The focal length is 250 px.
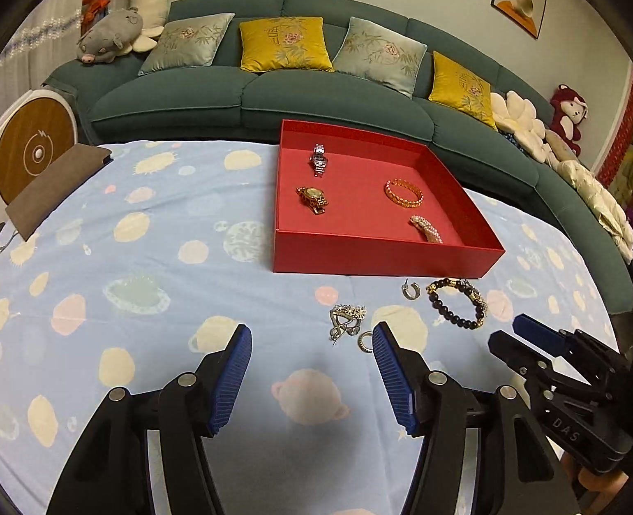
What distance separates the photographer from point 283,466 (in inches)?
4.67

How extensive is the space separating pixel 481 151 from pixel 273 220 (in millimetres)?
1001

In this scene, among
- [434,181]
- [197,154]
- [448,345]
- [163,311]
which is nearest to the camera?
[163,311]

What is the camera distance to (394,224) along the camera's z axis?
0.289m

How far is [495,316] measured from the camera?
22.7cm

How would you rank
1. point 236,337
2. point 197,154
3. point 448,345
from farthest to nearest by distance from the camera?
1. point 197,154
2. point 448,345
3. point 236,337

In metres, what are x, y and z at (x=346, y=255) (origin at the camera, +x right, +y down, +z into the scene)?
(0.024, -0.002, 0.203)

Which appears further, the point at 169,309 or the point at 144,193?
the point at 144,193

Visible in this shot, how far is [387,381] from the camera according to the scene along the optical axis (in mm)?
92

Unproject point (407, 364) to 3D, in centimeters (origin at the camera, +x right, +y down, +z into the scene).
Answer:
(3.4, 3.9, 8.3)

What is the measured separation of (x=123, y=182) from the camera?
0.861 feet

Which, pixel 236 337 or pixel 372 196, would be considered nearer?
pixel 236 337

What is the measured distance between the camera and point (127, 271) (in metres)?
0.185

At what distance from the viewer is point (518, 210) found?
1.406ft

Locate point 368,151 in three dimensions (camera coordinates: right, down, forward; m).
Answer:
(0.082, -0.169, 0.378)

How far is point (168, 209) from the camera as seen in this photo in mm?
242

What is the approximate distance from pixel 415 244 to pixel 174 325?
0.201 m

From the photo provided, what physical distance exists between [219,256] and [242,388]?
117 mm

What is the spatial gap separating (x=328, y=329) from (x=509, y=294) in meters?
0.244

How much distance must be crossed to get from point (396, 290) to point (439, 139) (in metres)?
0.850

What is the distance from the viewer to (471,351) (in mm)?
195

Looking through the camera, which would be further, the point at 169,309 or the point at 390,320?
the point at 390,320

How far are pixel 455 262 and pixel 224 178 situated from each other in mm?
279
